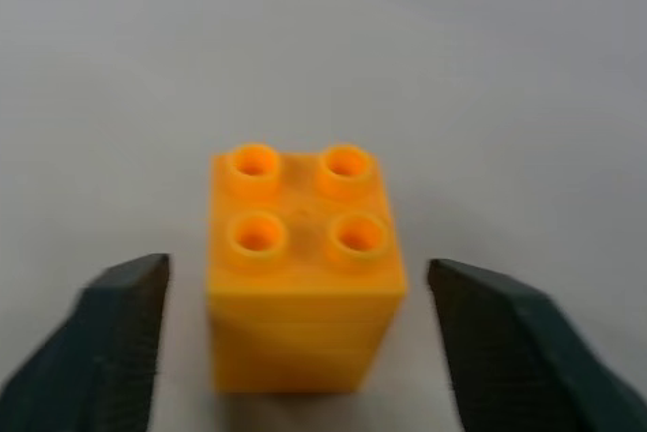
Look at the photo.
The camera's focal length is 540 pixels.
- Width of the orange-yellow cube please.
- 3cm
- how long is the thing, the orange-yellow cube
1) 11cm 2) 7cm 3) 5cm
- 3)
